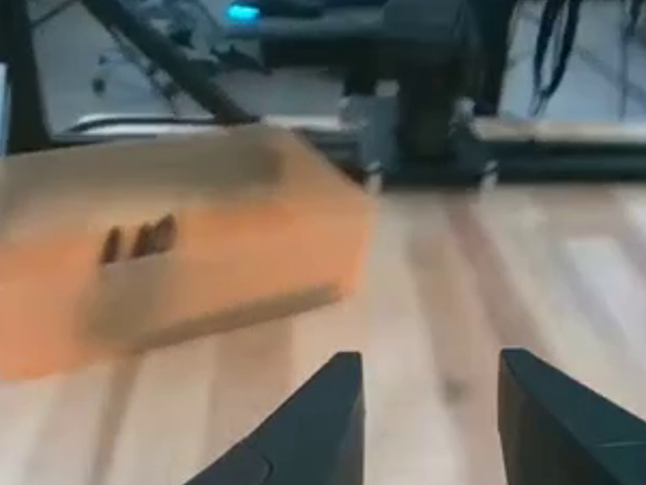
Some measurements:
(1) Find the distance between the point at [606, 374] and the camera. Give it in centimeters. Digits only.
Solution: 41.3
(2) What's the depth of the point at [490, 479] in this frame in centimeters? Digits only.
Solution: 34.4
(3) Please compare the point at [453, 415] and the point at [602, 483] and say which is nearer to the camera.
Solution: point at [602, 483]
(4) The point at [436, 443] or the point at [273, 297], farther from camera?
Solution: point at [273, 297]
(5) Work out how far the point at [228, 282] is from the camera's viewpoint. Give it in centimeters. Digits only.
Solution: 43.1
